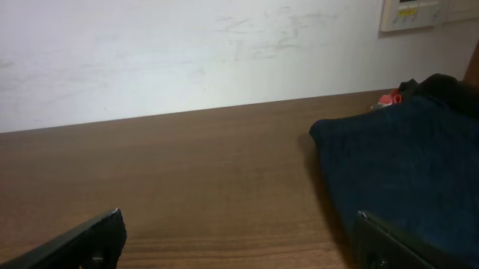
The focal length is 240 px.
Query: Are the gripper fingertips closer than 50 centimetres to the navy garment located at (405,168)?
Result: Yes.
